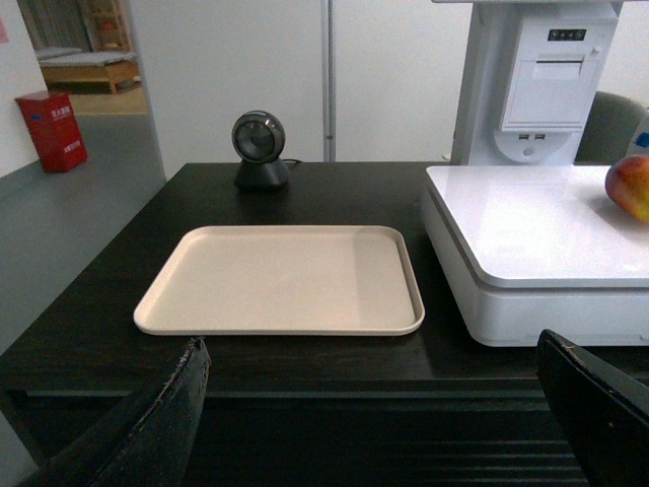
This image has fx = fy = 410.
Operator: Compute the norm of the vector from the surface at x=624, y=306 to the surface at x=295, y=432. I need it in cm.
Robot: 31.2 cm
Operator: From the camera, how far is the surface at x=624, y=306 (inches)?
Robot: 13.8 in
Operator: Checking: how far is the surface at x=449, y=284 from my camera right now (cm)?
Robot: 44.2 cm
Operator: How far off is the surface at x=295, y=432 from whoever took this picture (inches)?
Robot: 14.8 in
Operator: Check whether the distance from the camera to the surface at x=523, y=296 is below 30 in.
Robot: Yep
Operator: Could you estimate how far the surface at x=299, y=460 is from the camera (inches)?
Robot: 15.4 in
